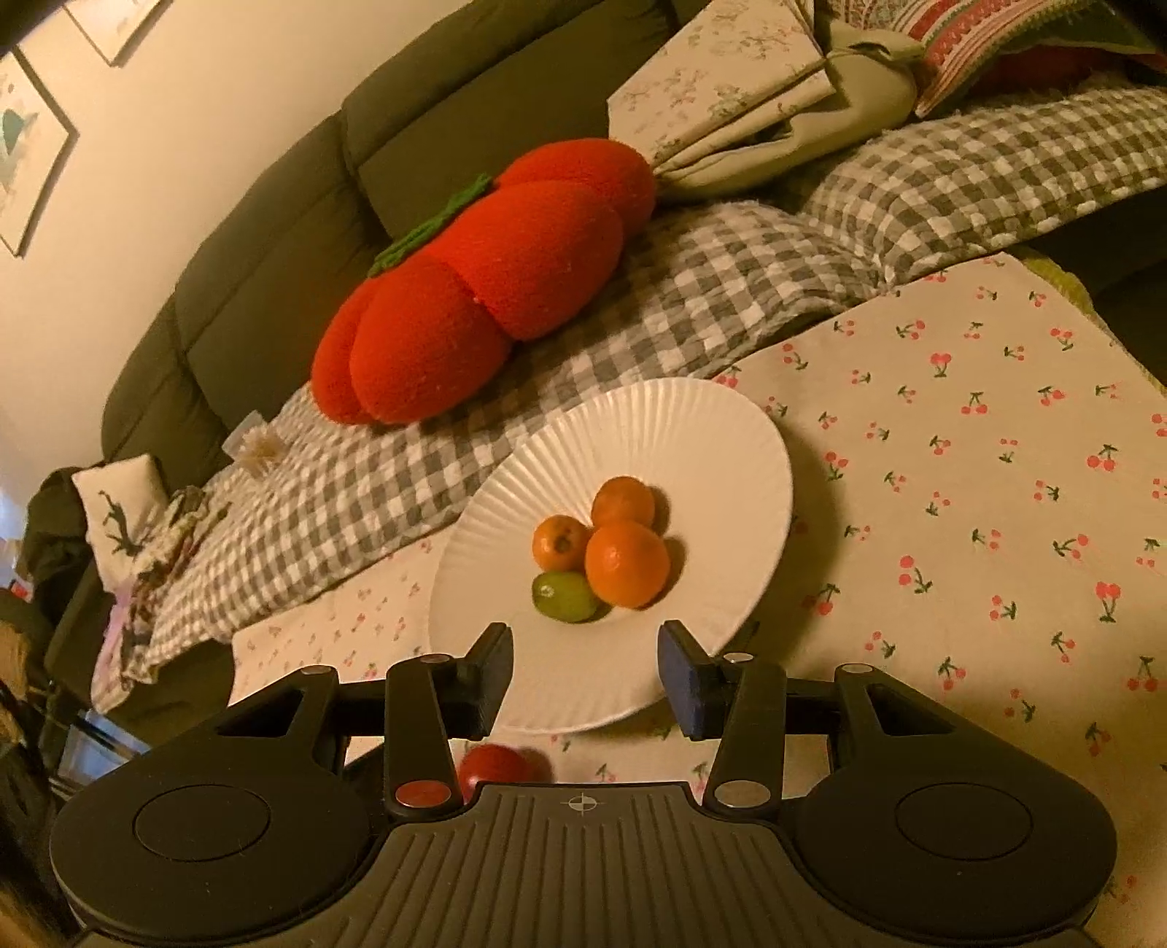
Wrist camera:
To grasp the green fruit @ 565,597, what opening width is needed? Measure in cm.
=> 3.3
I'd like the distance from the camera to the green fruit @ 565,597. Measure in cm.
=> 27.5
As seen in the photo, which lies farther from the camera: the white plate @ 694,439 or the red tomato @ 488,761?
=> white plate
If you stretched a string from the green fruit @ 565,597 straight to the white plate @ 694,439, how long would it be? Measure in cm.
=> 10.9
